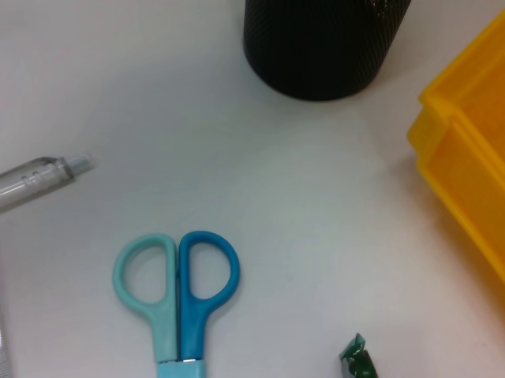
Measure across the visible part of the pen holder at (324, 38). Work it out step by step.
Actual span: about 7.5 cm
Opposite edges: (244, 50), (387, 50)
Span in pixels = 387 - 244 = 143 px
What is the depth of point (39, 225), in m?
0.215
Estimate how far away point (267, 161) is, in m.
0.238
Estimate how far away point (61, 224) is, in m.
0.216
